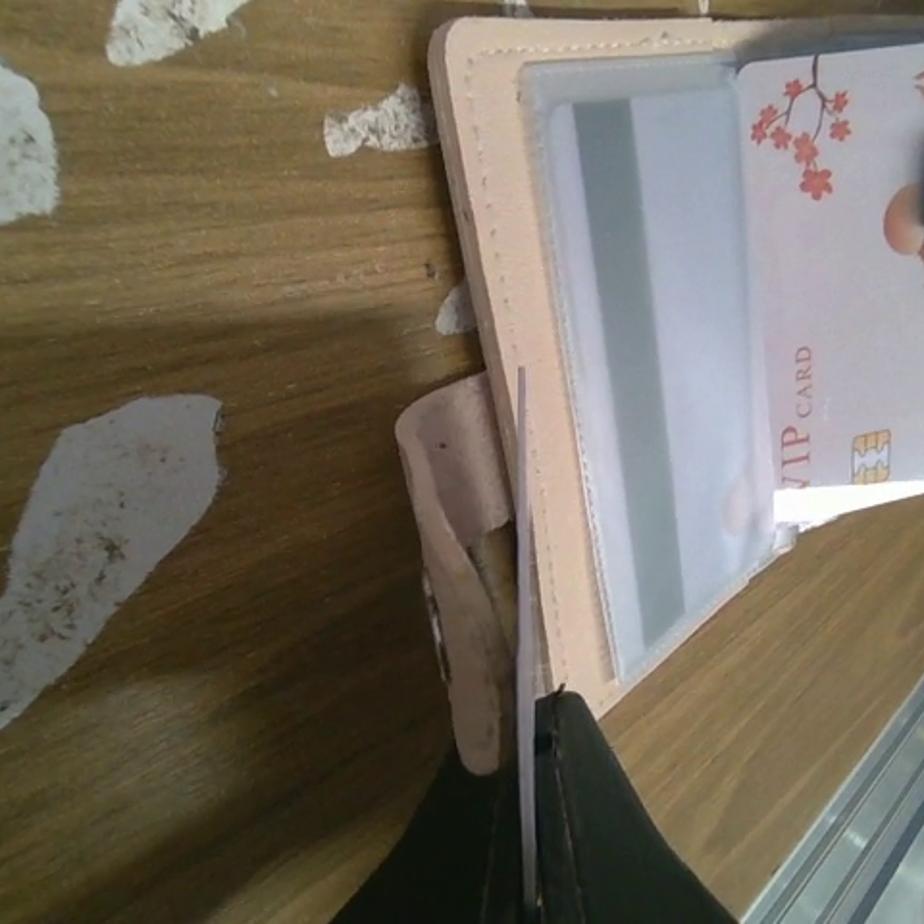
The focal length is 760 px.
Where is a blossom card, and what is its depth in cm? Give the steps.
Pixel: (876, 328)
Edge pixels: (871, 49), (904, 495)
Size in the image = √((904 − 871)² + (495 − 49)²) = 447 px
Actual size ≈ 8.3 cm
Depth = focal length × actual size ÷ size in the image = 760 × 8.3 ÷ 447 = 14.1 cm
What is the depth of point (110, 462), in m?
0.072
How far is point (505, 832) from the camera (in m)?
0.063
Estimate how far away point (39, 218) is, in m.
0.065
